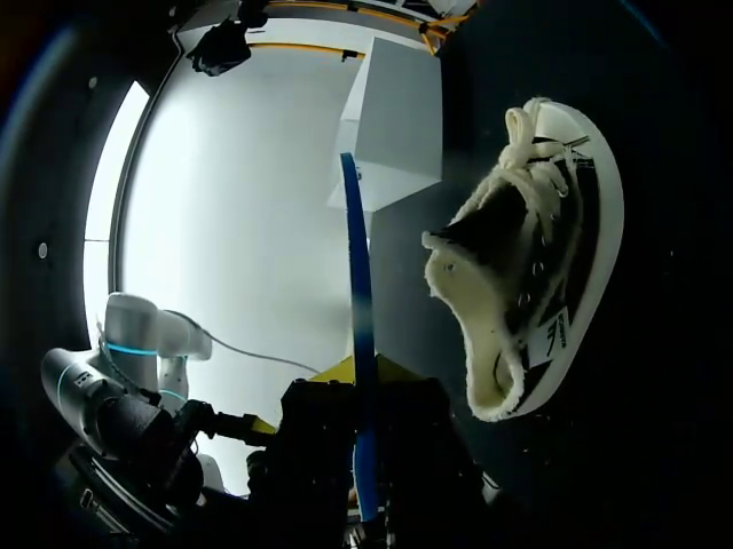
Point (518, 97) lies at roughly 18 centimeters from the camera.
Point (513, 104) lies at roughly 19 centimeters from the camera.
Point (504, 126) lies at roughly 21 centimeters from the camera.
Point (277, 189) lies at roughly 140 centimeters from the camera.
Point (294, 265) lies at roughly 148 centimeters from the camera.
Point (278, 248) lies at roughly 145 centimeters from the camera.
